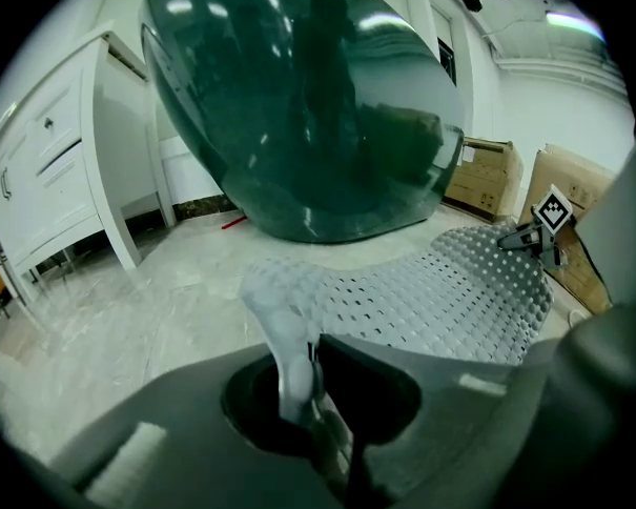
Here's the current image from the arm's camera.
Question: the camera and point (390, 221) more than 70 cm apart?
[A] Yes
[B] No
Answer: [B] No

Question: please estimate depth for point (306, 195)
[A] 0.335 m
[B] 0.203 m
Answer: [A] 0.335 m

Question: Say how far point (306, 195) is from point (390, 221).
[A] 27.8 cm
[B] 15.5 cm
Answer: [A] 27.8 cm

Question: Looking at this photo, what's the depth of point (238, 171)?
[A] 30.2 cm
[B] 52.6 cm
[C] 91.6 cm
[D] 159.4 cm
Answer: [A] 30.2 cm

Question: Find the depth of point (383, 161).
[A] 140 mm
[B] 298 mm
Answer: [B] 298 mm

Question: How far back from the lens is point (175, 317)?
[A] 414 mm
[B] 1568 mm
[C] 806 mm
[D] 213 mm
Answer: [D] 213 mm

